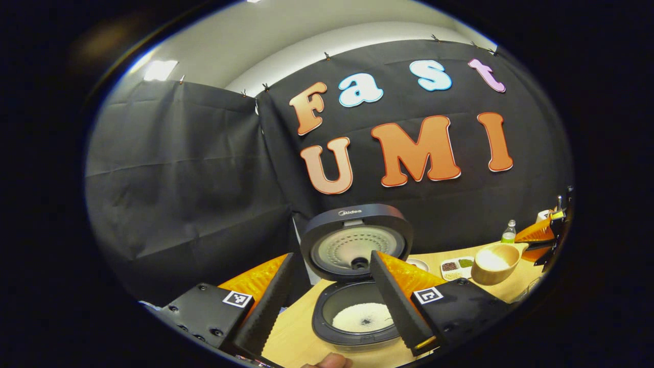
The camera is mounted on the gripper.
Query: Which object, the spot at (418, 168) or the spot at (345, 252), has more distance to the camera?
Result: The spot at (418, 168)
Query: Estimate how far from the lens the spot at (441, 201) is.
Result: About 0.554 meters
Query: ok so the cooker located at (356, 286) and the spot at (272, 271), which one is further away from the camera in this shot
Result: The cooker located at (356, 286)
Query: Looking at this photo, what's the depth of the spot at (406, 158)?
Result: About 0.608 meters
